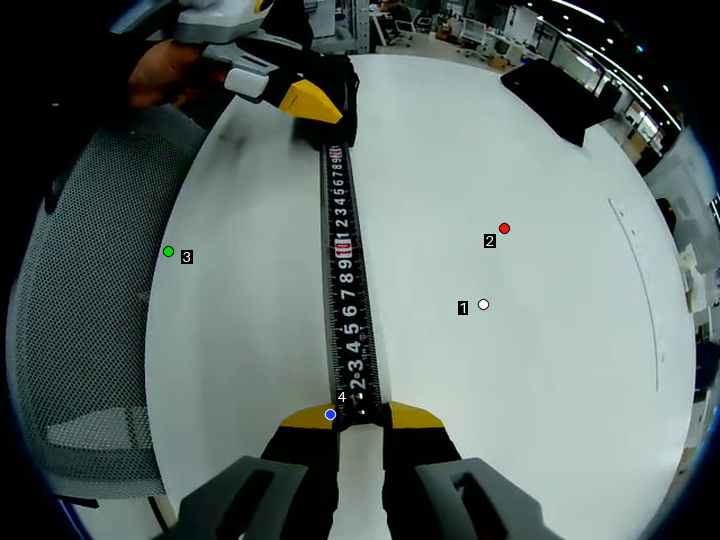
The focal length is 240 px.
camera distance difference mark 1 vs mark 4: 54 mm
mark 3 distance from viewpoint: 169 mm
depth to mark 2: 163 mm
